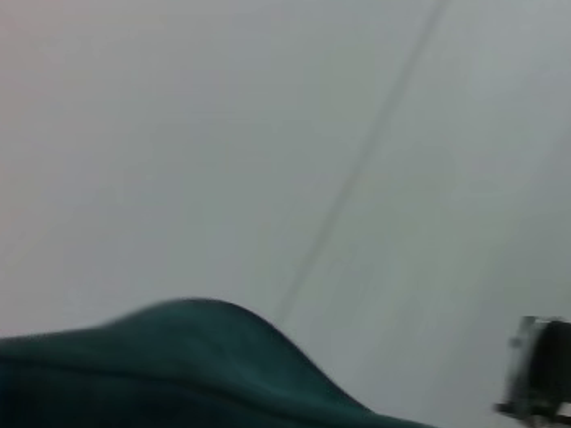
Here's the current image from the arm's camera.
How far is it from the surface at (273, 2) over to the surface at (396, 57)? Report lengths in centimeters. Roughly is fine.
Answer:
Just about 14cm.
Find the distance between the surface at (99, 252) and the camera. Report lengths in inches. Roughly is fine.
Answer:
Roughly 21in from the viewpoint.
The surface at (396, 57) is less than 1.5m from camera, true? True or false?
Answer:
true
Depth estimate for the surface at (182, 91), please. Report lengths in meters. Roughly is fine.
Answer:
It's 0.53m away.
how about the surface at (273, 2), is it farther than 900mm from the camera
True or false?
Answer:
false
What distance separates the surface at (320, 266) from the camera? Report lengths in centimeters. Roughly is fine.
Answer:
70cm.
